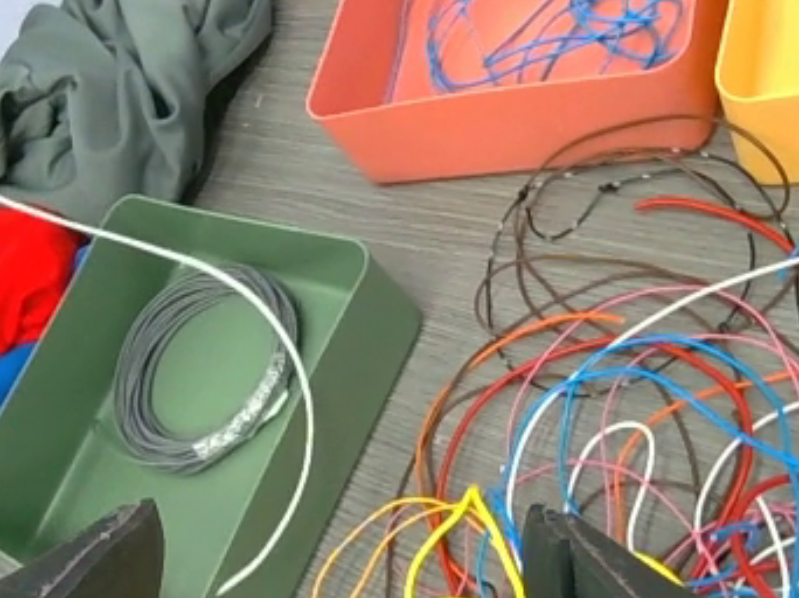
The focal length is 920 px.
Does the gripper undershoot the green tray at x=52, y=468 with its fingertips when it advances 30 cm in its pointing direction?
No

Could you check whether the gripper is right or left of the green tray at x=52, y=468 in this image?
Right

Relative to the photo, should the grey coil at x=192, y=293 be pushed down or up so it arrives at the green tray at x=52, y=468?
Down

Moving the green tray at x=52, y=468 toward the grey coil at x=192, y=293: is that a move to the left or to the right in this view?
Right

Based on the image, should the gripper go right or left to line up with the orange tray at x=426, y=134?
Right

